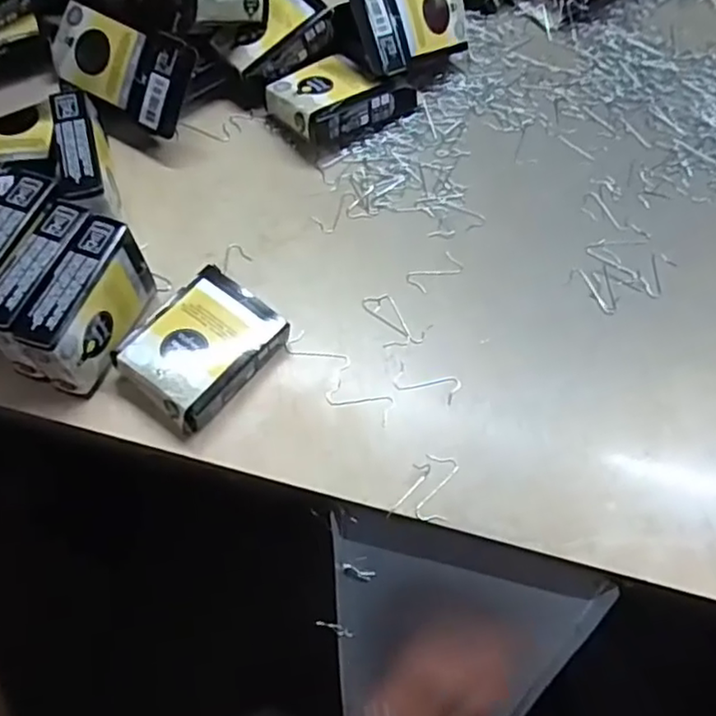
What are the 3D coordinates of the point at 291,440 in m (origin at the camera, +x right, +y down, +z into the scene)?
(-0.034, 0.043, 0.327)

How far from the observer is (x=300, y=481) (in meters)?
0.317

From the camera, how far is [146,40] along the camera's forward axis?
0.373 m

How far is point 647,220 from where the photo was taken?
419 mm

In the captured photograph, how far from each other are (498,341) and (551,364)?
3.3cm

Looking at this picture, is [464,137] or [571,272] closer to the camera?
[571,272]

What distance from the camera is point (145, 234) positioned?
36.6cm

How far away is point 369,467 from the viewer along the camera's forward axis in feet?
1.057

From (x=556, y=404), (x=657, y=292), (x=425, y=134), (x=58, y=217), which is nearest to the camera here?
(x=58, y=217)

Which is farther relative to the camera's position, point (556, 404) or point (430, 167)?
point (430, 167)

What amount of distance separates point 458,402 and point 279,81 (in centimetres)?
23.6

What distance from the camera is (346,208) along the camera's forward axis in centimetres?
39.9

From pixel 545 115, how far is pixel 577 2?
0.379ft

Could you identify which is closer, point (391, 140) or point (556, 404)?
point (556, 404)

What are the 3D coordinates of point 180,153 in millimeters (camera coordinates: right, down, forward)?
(-112, -130, 403)

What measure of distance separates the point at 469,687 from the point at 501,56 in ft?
1.427

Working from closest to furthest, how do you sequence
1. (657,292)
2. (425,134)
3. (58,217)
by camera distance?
(58,217) → (657,292) → (425,134)

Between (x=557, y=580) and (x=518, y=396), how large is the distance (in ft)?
0.320

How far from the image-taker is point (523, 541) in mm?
315

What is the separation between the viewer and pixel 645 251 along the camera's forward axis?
0.407 meters

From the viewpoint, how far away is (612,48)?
1.634 ft

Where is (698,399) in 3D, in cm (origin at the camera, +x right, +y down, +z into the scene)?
(19.5, 2.4, 36.4)

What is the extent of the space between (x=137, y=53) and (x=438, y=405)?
0.891 feet
